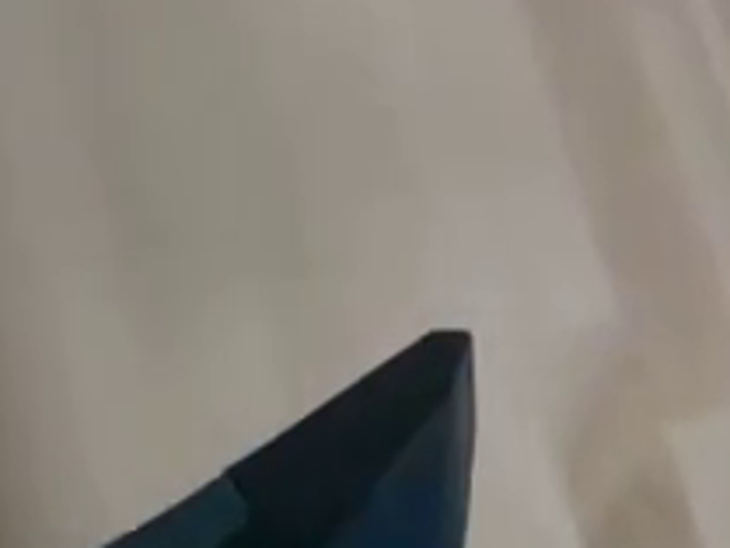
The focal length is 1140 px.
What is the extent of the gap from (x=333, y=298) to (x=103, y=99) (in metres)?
0.123

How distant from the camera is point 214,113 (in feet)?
1.580

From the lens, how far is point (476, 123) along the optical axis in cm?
49.0

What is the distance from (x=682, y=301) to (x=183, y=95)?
22.7 centimetres

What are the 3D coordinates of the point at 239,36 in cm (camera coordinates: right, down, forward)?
(-5.1, -10.1, 49.1)

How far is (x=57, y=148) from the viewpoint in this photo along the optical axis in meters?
0.473

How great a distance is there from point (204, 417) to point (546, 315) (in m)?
0.141

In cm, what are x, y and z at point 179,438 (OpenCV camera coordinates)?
(-6.7, 6.1, 44.9)

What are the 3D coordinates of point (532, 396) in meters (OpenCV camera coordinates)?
(0.070, 0.050, 0.463)

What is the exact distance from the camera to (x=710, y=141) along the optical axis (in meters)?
0.498

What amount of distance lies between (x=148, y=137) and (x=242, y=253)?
0.061 metres

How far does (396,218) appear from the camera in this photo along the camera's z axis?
1.565 ft

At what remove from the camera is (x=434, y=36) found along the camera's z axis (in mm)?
498

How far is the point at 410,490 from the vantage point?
0.296ft

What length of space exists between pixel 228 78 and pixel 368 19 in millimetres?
66

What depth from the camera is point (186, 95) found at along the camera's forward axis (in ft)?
1.582

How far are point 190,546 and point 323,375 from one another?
1.277 ft

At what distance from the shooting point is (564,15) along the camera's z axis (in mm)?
506

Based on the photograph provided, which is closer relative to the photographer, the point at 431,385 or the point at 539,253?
the point at 431,385
